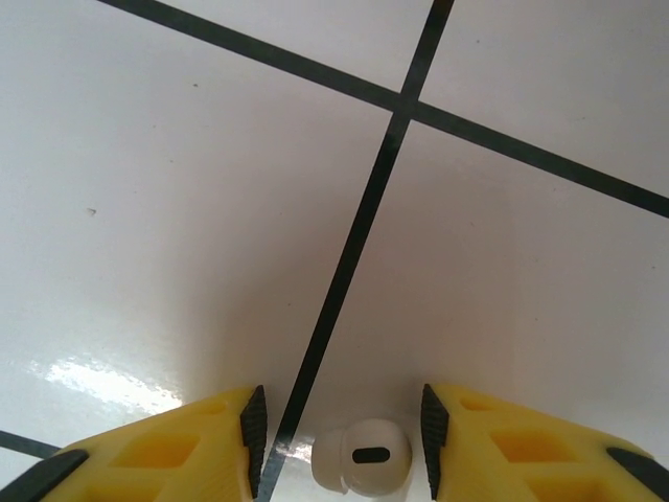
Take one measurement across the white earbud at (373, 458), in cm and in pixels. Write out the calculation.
Real size ≈ 2.3 cm
Edges: (312, 458), (411, 458)
Size in pixels = 411 - 312 = 99 px
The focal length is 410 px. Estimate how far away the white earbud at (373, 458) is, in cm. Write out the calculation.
Distance from the camera = focal length * real size / size in pixels = 410 * 2.3 / 99 = 9.5 cm
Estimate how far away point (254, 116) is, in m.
0.085
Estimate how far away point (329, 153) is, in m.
0.086
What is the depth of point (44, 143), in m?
0.084
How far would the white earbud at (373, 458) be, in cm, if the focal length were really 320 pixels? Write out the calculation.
Distance from the camera = focal length * real size / size in pixels = 320 * 2.3 / 99 = 7.4 cm
